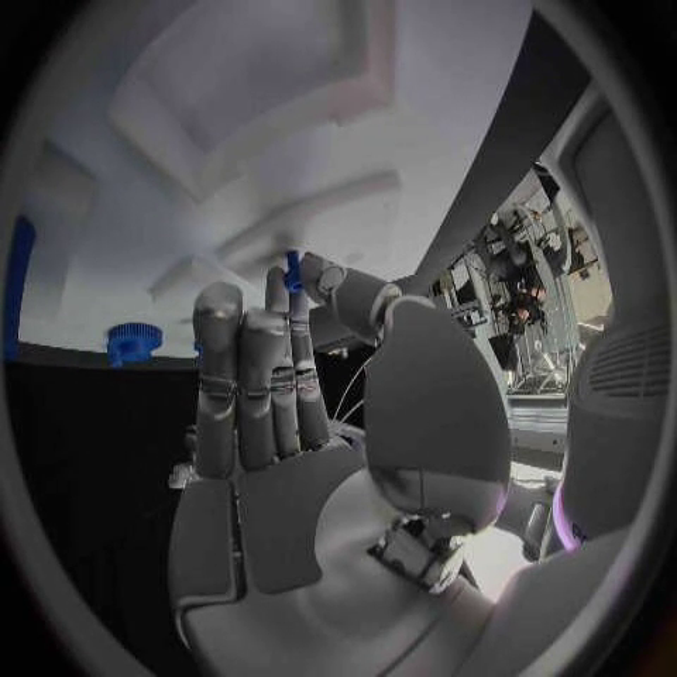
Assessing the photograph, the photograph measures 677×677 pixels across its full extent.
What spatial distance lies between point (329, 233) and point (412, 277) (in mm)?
192

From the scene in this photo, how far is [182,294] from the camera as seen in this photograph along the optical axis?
11.7cm

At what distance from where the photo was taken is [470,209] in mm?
126

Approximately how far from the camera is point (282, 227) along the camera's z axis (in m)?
0.094

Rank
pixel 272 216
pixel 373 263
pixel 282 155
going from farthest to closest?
pixel 373 263, pixel 272 216, pixel 282 155

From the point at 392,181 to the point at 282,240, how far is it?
67mm

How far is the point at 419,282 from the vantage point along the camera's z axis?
0.972 feet

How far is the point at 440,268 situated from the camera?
259mm

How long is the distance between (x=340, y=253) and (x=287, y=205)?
0.059 meters

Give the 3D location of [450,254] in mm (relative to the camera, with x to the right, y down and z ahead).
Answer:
(154, -88, 216)

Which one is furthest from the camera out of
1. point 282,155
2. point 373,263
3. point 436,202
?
point 373,263

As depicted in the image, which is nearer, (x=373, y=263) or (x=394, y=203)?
(x=394, y=203)

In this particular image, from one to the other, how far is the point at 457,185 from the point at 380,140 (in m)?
0.073

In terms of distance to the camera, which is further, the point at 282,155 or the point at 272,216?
the point at 272,216

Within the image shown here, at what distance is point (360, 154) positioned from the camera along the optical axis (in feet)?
0.226

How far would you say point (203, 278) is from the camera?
112mm

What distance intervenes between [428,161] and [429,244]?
4.17 inches

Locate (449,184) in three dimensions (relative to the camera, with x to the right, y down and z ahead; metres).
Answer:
(0.074, -0.079, 0.094)

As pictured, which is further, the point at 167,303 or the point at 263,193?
the point at 167,303

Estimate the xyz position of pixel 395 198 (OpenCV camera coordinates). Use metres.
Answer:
(0.037, -0.066, 0.099)

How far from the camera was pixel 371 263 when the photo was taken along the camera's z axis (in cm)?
17.3

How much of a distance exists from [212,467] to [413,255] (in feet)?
0.717

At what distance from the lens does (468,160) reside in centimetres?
7.6
